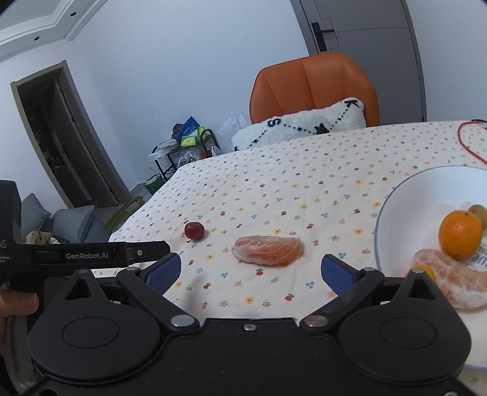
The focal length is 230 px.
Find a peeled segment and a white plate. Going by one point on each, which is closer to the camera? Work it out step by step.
Peeled segment: at (262, 250), depth ~ 21.0 cm
White plate: at (411, 215), depth ~ 17.3 cm
Depths: 17.3 < 21.0
Closer: white plate
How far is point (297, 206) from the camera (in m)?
0.280
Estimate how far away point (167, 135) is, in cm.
218.2
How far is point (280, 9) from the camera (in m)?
1.238
